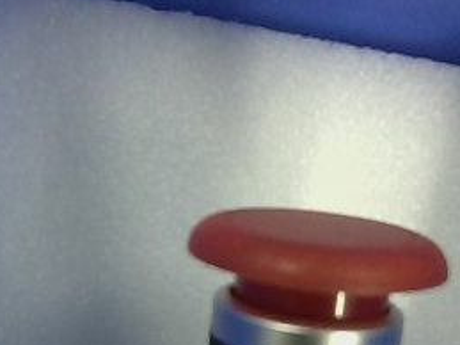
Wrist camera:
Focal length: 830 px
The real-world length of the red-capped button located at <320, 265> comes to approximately 40 mm.
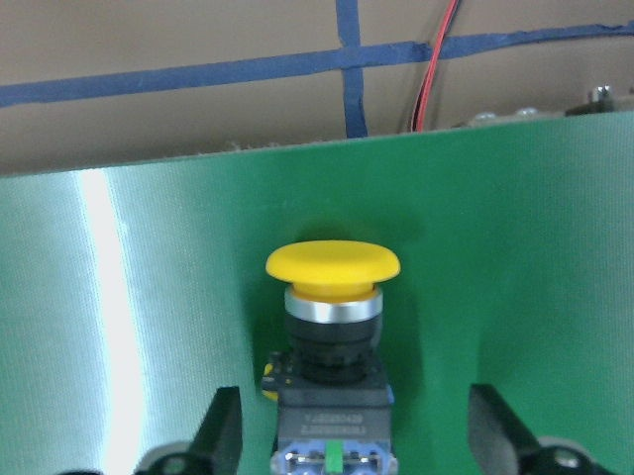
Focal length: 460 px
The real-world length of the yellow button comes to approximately 41 mm.
